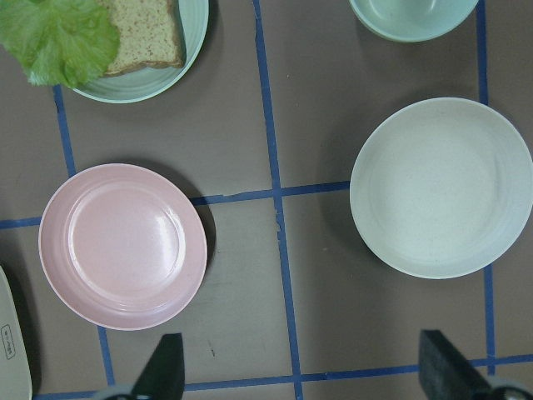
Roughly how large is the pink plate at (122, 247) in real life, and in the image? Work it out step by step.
Physical span ~ 20.1 cm
Edge pixels: (39, 247), (206, 247)
Span in the image = 206 - 39 = 167 px
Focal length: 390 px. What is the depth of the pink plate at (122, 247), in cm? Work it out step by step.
Distance from the camera = focal length * physical span / span in the image = 390 * 20.1 / 167 = 46.9 cm
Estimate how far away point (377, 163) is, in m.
0.441
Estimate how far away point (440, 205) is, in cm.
44.9
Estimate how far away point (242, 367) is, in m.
0.498
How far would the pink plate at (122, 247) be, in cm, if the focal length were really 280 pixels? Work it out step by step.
Distance from the camera = focal length * physical span / span in the image = 280 * 20.1 / 167 = 33.7 cm
